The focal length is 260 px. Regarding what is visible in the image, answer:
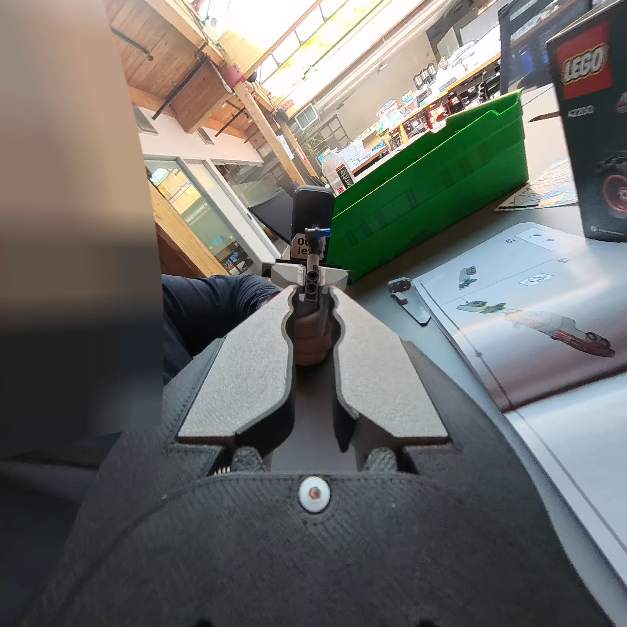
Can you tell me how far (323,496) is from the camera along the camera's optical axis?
52 mm

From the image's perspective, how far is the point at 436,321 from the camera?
0.776 feet

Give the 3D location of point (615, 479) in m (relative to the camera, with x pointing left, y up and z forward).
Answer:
(-0.117, -0.065, 0.102)

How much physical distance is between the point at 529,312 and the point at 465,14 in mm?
7848

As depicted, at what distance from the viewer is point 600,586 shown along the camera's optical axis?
91 millimetres

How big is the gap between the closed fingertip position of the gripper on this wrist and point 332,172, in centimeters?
69.7

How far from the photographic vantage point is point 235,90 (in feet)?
13.88

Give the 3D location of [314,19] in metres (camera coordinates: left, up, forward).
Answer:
(-0.014, 5.147, 4.600)

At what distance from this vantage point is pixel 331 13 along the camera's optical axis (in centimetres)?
465.7

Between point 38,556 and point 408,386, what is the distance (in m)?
0.28

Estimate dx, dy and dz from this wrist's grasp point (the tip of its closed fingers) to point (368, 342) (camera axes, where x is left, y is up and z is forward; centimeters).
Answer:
(-2.0, -2.4, -5.8)

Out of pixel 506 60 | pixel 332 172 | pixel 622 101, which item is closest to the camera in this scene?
pixel 622 101

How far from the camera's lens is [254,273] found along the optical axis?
499.3 cm

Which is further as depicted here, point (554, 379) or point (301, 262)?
point (301, 262)

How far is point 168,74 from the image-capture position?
12.328 feet

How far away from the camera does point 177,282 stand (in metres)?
0.43

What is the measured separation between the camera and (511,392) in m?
0.14

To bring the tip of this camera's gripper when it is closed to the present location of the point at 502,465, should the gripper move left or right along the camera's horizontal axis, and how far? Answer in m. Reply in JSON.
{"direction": "right", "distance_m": 0.042}

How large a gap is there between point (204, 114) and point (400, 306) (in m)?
5.39

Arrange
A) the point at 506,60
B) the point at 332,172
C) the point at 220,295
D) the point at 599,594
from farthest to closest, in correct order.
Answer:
the point at 506,60 → the point at 332,172 → the point at 220,295 → the point at 599,594

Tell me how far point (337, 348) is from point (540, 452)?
0.11m

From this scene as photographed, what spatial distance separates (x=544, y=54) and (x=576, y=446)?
1716 millimetres

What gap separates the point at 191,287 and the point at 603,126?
1.557ft

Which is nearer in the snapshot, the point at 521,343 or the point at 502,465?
the point at 502,465

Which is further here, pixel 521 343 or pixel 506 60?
pixel 506 60

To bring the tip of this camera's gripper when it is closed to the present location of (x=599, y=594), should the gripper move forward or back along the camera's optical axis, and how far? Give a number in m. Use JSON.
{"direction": "back", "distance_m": 0.063}

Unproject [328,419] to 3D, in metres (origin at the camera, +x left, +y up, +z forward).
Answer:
(-0.013, -0.091, 0.227)
